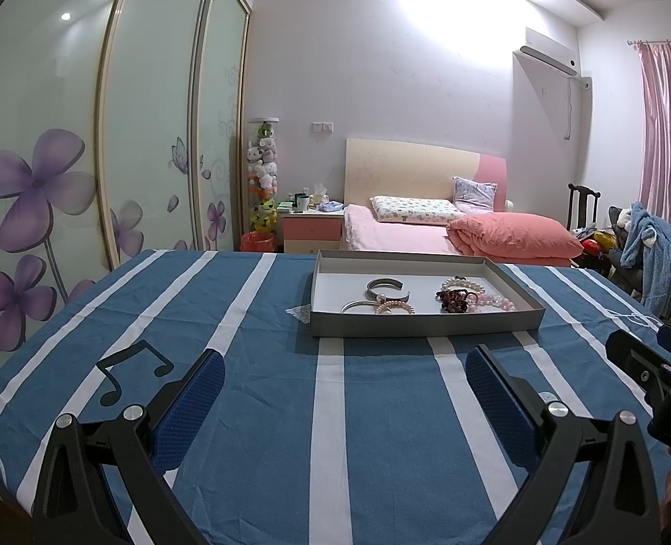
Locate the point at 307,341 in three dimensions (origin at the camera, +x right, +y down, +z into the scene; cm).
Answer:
(-3.2, 7.8, 32.2)

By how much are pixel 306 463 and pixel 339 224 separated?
1964mm

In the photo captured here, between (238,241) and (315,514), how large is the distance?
2.364 m

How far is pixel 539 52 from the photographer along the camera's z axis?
1.596m

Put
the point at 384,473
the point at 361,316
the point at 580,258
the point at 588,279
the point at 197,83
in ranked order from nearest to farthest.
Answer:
the point at 384,473 < the point at 361,316 < the point at 588,279 < the point at 197,83 < the point at 580,258

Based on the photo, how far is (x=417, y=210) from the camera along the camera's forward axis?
76.34 inches

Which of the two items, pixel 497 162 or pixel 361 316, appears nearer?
pixel 361 316

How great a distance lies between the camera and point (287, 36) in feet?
5.838

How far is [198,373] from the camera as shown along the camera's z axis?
84mm

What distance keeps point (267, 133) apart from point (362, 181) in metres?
0.844

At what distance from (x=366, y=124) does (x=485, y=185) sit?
1.131 m

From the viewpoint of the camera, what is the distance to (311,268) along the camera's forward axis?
0.513 metres

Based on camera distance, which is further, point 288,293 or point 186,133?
point 186,133

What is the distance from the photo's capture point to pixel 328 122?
210.4 centimetres

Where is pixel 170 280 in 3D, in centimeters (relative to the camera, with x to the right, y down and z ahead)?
(-28.3, 1.5, 44.0)

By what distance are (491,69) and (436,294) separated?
8.783 feet

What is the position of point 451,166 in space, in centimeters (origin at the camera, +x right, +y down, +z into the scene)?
(96.4, -88.6, 217.6)

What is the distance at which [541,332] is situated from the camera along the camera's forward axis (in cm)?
32.9

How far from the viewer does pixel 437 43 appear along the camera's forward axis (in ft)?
5.904

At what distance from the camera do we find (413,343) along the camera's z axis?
0.322 metres

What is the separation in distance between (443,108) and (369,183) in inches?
37.38

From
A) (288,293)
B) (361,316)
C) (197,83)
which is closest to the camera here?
(361,316)

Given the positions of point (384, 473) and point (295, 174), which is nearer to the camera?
point (384, 473)
